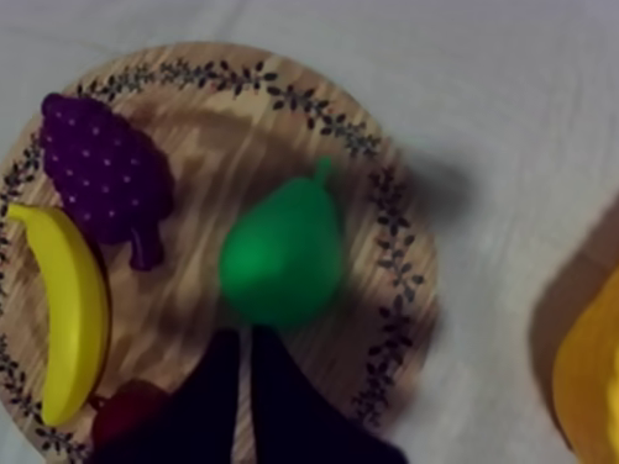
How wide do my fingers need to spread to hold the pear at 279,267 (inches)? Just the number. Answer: 2.4
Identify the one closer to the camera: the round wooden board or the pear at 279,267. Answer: pear
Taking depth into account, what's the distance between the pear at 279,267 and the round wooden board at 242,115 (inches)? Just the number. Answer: 4.3
